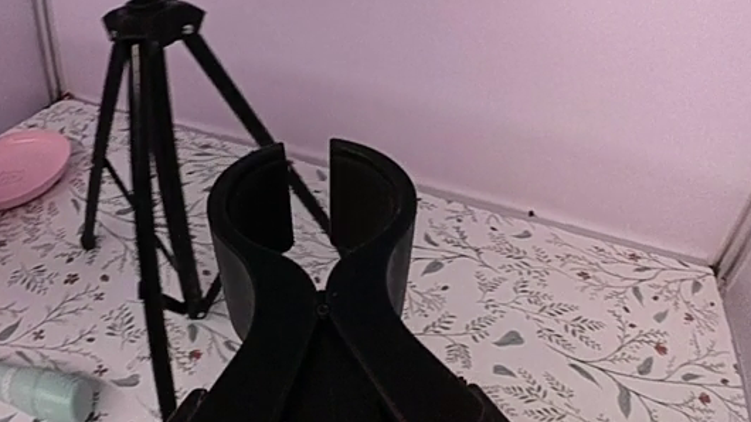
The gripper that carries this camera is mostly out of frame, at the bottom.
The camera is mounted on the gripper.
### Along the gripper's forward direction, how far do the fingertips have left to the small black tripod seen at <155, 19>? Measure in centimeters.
Close to 20.8 cm.

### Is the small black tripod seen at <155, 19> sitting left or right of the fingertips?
Left, that's it.

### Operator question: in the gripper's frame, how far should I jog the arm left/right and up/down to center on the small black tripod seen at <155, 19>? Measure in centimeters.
Move the gripper 10.2 cm to the left and 5.4 cm up.

